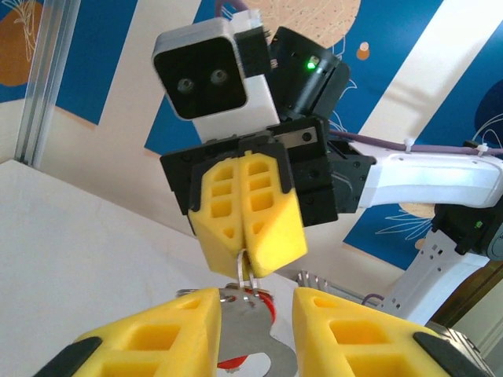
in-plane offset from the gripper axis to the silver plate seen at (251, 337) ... 0.002 metres to the left, then 0.035 metres down
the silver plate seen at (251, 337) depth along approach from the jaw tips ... 0.016 metres
